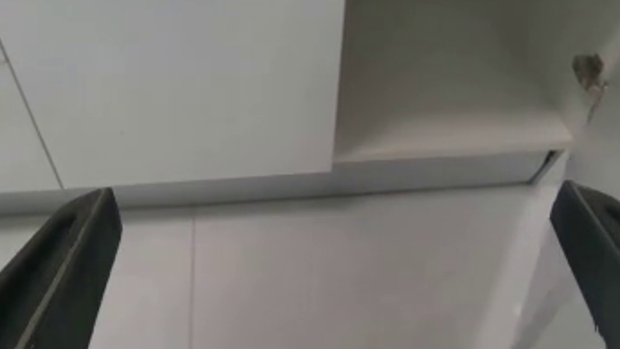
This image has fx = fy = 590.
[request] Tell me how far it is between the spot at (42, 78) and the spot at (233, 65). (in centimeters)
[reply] 21.9
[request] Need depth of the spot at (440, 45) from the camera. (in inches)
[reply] 41.6
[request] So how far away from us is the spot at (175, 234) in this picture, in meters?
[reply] 0.900
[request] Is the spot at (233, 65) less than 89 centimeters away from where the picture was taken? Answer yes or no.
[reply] yes
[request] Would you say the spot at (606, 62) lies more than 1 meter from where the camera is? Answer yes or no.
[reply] no
